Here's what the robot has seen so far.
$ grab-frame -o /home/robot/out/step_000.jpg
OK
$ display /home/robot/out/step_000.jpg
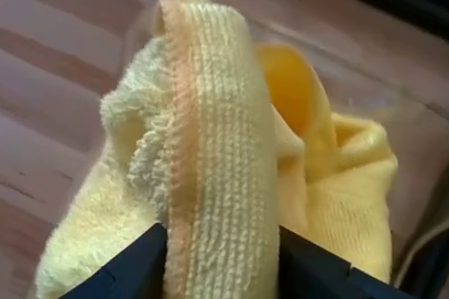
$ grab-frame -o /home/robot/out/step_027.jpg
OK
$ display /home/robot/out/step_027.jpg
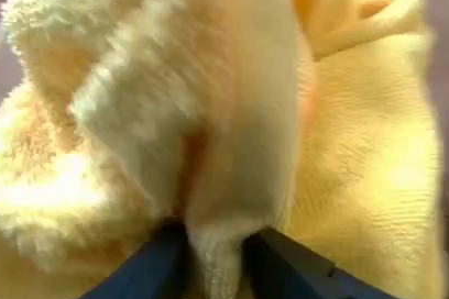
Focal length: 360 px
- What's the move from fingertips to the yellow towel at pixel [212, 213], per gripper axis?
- 0.1in to the left, 0.6in up, 0.5in back
